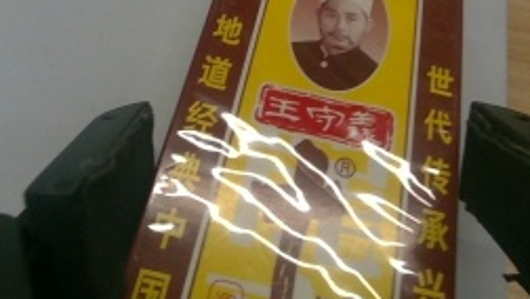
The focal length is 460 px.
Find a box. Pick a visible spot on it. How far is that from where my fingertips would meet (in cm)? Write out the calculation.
Where the fingertips would meet: pixel (304, 131), depth ≈ 11.2 cm
Box: pixel (293, 257), depth ≈ 8.2 cm
Forward = object depth - fingertip depth = 8.2 - 11.2 = -3.0 cm
Right of the fingertips ≈ -0.4 cm
Down from the fingertips ≈ 2.1 cm
Distance = √(forward² + right² + down²) = √((-3.0)² + (-0.4)² + 2.1²) = 3.7 cm
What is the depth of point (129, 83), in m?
0.119
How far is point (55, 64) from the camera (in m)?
0.119
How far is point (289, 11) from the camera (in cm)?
10.4
